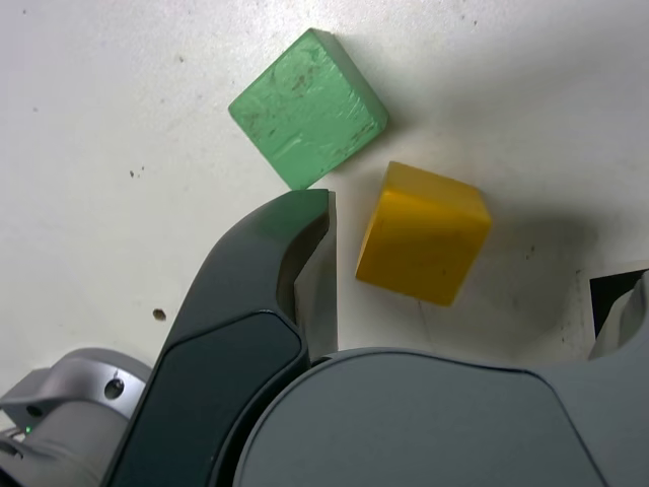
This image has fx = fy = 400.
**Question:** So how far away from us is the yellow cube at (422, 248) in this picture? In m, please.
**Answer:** 0.142

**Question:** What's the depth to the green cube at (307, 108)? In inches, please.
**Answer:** 5.5

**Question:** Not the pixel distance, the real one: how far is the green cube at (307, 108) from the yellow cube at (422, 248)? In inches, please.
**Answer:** 2.5

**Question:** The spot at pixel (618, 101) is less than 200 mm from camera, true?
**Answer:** yes

